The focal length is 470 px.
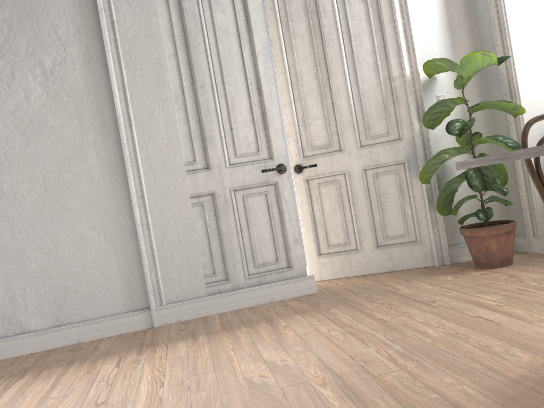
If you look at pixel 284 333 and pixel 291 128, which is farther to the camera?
pixel 291 128

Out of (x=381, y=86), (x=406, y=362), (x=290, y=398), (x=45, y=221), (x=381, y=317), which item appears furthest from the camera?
(x=381, y=86)

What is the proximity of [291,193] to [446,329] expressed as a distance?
1.69 m

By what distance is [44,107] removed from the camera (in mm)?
3306

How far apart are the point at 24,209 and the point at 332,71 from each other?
2.60 m

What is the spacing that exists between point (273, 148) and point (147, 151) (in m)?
0.94

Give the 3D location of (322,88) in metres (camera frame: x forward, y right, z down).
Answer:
(3.99, 0.43, -1.01)

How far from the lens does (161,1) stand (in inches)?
138

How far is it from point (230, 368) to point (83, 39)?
2543 millimetres

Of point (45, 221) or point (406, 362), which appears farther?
point (45, 221)

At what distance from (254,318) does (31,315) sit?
1.55 meters

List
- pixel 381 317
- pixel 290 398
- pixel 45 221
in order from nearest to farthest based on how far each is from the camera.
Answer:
pixel 290 398 → pixel 381 317 → pixel 45 221

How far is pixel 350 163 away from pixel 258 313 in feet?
4.93

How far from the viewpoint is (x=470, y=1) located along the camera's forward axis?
3.96 metres

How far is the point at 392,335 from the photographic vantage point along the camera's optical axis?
7.62 ft

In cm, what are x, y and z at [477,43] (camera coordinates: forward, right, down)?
(396, 173, -138)

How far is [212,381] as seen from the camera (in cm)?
211

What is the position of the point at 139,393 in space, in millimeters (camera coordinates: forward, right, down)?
(2120, -596, 834)

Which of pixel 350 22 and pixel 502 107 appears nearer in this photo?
pixel 502 107

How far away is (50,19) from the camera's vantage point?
10.9 ft

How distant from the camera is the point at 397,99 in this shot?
12.7ft

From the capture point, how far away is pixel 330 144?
13.1ft

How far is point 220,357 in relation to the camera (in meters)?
2.44
